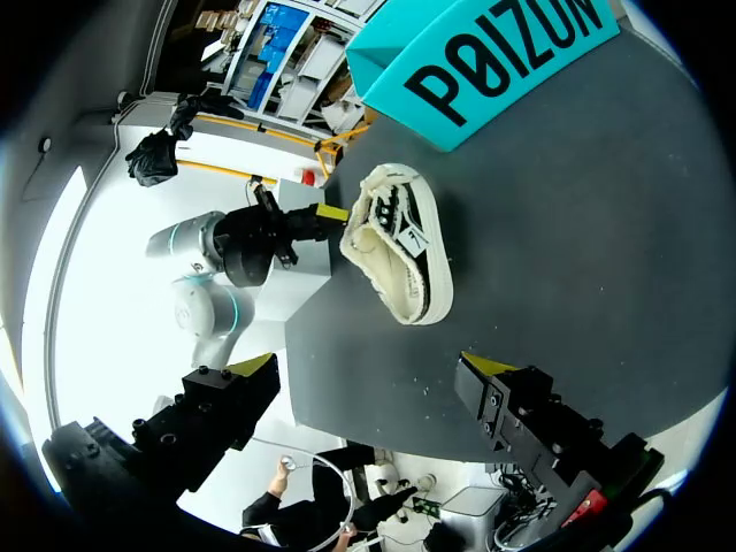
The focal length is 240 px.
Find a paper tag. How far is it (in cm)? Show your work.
Pixel: (409, 238)
Edges: (403, 230), (423, 250)
Span in pixels = sqrt((423 - 403)^2 + (250 - 230)^2) = 28 px
Real span ≈ 3.4 cm
Depth = focal length * real span / span in pixels = 240 * 3.4 / 28 = 29.1 cm
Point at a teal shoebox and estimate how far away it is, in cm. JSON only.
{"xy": [405, 71], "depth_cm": 19.1}
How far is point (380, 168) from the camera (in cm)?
34.1
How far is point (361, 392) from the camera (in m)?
0.41
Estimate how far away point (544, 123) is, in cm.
18.5
